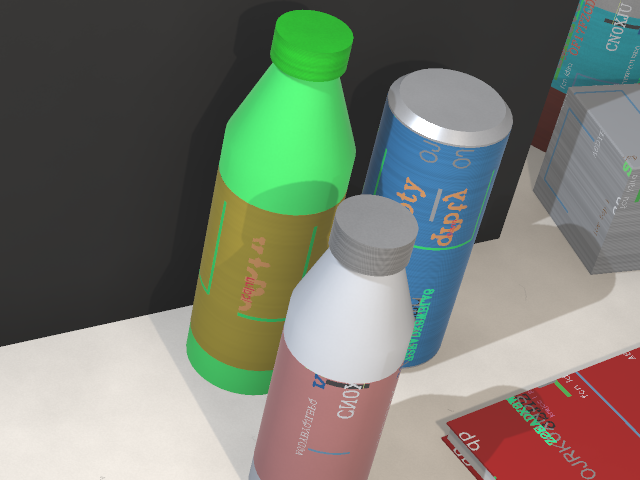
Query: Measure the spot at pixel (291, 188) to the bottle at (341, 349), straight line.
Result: The segment joining the spot at pixel (291, 188) and the bottle at (341, 349) has a length of 7.7 centimetres.
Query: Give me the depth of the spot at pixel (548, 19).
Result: In camera coordinates, the spot at pixel (548, 19) has a depth of 69.9 centimetres.
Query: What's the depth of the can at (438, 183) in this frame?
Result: Relative to the camera, the can at (438, 183) sits at a depth of 62.7 centimetres.
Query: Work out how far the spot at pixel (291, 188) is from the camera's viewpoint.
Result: In this image, the depth of the spot at pixel (291, 188) is roughly 59.7 centimetres.
